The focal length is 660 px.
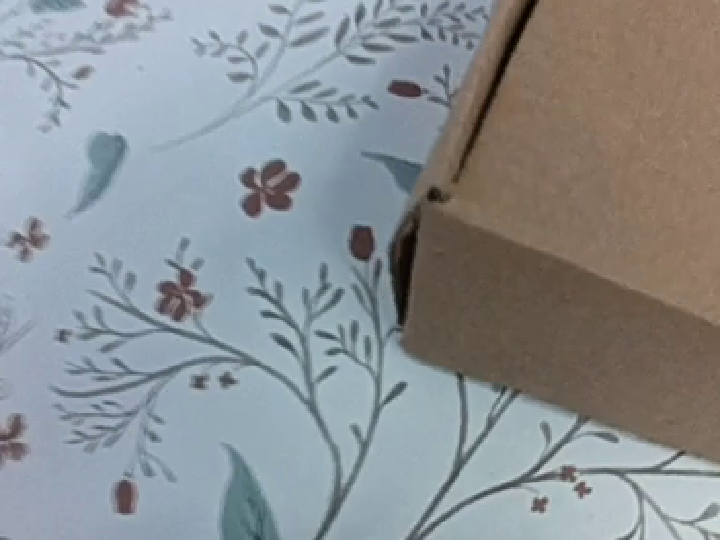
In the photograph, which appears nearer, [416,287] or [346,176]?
[416,287]

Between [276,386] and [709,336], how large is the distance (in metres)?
0.09

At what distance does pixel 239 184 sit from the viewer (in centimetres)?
17.1

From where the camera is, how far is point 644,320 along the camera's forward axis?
96 millimetres

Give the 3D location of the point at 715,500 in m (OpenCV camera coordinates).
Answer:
(0.083, 0.053, 0.134)

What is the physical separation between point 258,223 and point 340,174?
2.5 centimetres

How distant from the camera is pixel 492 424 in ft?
0.47

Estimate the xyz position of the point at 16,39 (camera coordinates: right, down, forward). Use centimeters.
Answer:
(-11.7, -7.9, 19.8)

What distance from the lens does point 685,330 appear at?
94 millimetres

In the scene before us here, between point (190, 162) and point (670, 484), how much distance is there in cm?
14.6

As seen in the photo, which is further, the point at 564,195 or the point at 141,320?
the point at 141,320

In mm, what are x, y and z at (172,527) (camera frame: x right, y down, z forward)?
(-42, 57, 137)

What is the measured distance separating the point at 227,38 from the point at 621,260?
0.14m

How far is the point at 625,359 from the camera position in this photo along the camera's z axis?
109 millimetres

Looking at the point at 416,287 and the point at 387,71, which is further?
the point at 387,71

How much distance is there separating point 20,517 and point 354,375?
8.8 cm

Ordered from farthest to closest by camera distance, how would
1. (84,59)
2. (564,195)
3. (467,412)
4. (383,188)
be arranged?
(84,59), (383,188), (467,412), (564,195)

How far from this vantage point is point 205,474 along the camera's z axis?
0.464 ft

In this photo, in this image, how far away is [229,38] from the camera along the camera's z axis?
19.2 centimetres

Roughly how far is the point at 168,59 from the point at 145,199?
0.161ft

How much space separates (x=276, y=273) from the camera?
160mm

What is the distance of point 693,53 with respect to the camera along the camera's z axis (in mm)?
109

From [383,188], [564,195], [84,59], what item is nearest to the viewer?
[564,195]
